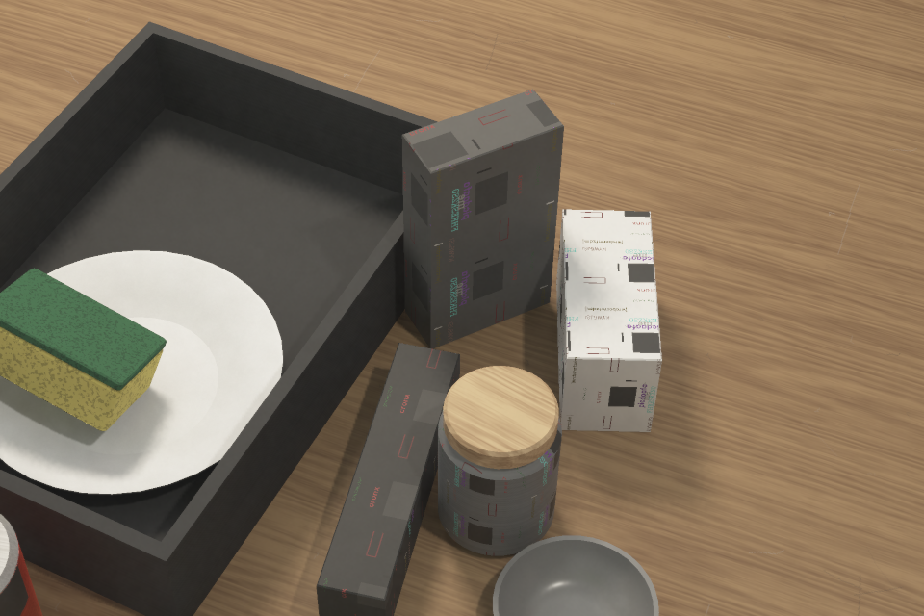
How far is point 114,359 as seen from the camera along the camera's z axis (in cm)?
102.1

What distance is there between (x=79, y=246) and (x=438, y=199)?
0.295 metres

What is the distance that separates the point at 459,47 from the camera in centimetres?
131.3

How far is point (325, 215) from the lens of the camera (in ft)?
3.892

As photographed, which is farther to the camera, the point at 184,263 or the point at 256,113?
the point at 256,113

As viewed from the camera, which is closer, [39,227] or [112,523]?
[112,523]

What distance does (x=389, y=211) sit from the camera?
1.190 m

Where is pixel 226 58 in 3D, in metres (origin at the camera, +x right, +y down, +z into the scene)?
(-0.166, -0.176, 1.186)

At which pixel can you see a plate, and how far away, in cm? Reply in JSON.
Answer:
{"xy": [185, 388], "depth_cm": 107.7}

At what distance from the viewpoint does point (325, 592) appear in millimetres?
942

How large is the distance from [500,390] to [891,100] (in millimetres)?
488

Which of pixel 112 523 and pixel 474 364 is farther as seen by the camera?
pixel 474 364

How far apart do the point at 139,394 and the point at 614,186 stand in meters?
0.377

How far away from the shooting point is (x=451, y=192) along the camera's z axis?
39.70 inches

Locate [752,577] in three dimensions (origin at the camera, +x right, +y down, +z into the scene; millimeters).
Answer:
(172, 160, 998)

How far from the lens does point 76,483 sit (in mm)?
1006

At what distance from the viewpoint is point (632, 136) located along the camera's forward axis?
4.097 feet

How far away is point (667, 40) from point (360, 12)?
244mm
